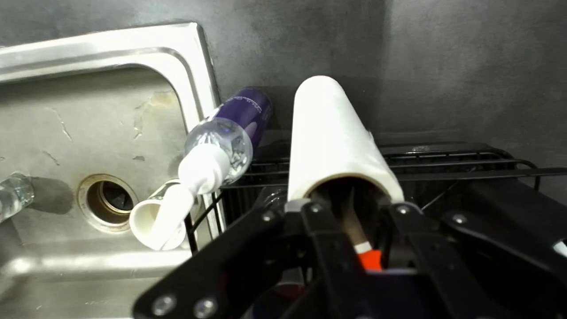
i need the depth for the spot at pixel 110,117 About 20.8in from the camera.
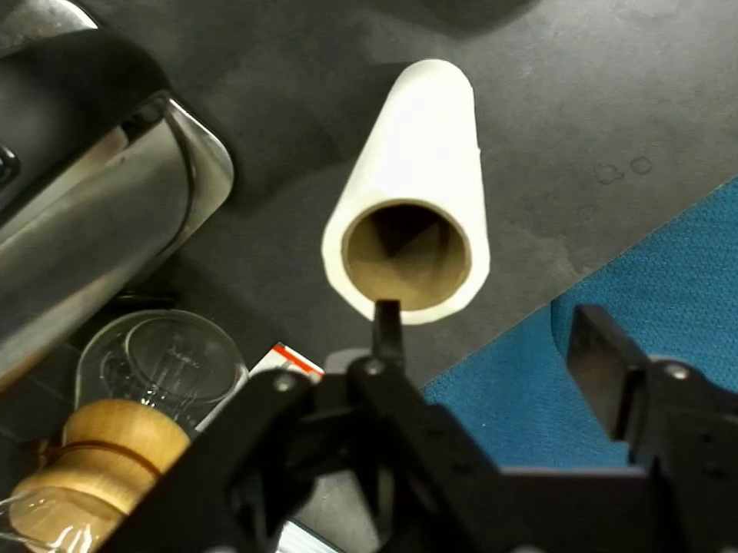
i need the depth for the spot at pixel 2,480 About 16.4in from the camera.
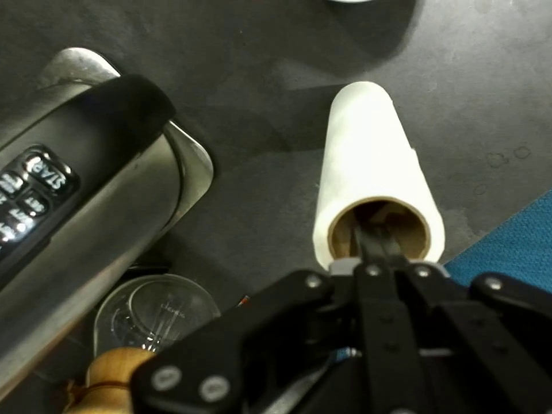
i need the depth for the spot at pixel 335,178 About 7.2in from the camera.
